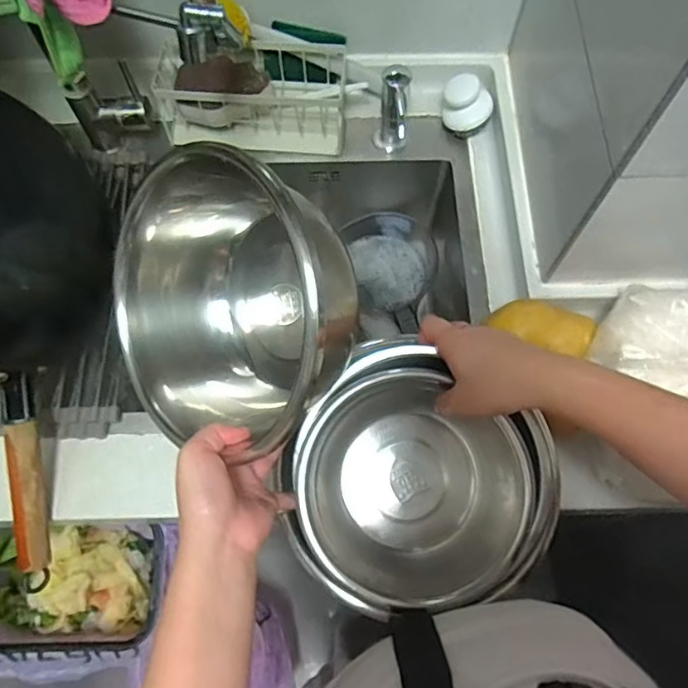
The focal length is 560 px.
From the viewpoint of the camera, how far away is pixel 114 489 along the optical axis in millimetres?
596

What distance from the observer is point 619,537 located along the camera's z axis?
92.5cm

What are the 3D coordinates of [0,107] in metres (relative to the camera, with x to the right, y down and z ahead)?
(-0.332, -0.229, 0.546)

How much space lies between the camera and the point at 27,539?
55.2 centimetres

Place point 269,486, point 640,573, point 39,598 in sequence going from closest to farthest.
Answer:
point 269,486
point 39,598
point 640,573

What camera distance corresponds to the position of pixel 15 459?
21.40 inches

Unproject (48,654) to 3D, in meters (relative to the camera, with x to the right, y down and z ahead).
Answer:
(-0.332, 0.348, 0.634)

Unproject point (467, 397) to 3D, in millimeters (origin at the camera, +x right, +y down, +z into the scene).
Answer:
(95, 41, 433)

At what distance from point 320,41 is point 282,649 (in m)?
1.032

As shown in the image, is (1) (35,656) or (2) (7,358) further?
(1) (35,656)

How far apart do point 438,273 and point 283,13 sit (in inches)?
16.59

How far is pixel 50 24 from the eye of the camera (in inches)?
21.40

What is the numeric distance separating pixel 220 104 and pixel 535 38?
403 mm

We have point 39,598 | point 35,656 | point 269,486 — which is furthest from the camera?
point 39,598

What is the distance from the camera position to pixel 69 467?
1.968 feet

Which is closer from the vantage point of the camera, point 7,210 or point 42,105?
point 7,210

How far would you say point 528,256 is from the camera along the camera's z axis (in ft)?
2.133

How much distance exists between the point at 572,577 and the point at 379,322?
0.556 m

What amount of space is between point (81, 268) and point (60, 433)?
18.3 centimetres

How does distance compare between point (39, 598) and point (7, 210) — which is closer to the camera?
point (7, 210)

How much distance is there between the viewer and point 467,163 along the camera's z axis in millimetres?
753

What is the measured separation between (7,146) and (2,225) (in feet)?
0.290

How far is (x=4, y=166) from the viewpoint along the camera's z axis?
1.729 ft
